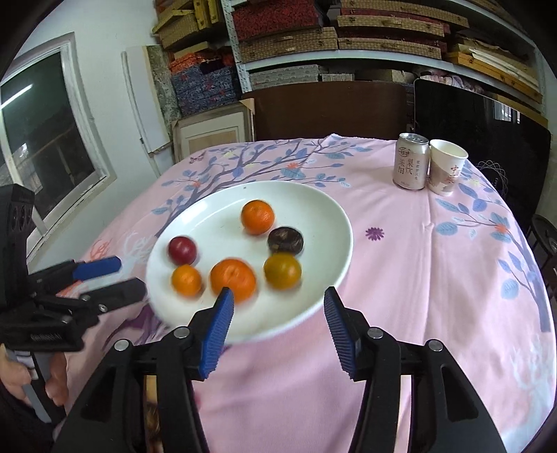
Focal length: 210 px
Relative to the camera, the spot at pixel (134, 394) sits at a depth of 1.8 inches.
Relative to the camera, the spot at pixel (379, 335) sits at a depth of 2.9 inches.
Relative to the camera, the spot at pixel (429, 268) sits at a depth of 7.9 inches.
Relative to the camera, the spot at pixel (241, 268) sits at a depth of 7.8 inches.
Relative to the camera, the spot at pixel (307, 326) sits at a depth of 7.4 inches.
Relative to the camera, the spot at pixel (353, 406) sits at a depth of 4.9 inches.
